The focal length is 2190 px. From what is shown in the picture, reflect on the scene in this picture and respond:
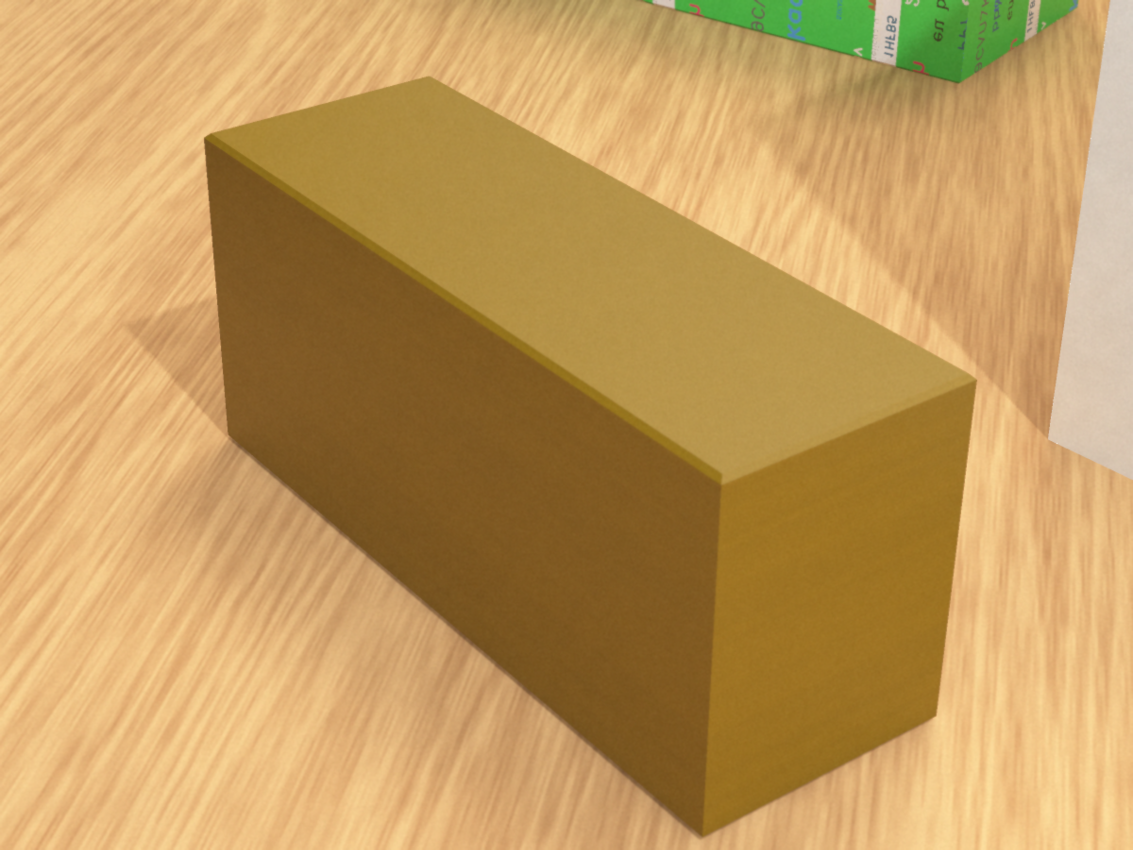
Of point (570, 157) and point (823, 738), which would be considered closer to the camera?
point (823, 738)

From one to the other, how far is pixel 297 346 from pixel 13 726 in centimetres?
8.0

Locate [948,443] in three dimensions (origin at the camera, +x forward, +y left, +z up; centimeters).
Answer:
(30.8, -5.4, -0.3)

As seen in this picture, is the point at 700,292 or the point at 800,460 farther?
the point at 700,292

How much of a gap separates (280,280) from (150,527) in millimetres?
50

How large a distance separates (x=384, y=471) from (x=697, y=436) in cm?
8.3

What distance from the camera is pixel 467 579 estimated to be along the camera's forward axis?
346mm

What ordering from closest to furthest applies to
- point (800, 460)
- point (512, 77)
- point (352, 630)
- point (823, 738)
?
point (800, 460)
point (823, 738)
point (352, 630)
point (512, 77)

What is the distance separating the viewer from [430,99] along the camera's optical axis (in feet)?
1.273

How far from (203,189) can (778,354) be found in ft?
0.739

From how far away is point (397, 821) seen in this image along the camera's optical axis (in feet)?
1.036

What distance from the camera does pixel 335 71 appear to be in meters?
0.562

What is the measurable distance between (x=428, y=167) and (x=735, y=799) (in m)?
0.118

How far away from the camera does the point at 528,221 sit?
346mm

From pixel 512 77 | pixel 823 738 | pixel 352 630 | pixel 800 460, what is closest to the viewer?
pixel 800 460

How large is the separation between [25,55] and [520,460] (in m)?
0.299

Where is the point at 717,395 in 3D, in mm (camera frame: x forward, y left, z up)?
(299, -21, 4)

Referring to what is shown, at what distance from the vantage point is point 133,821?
0.315 metres

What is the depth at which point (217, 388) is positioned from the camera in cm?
42.2

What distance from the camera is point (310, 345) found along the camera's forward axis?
14.41 inches

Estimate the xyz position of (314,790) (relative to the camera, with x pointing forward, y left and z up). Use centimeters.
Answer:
(32.1, 3.7, -5.4)

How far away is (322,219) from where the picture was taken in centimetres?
34.9
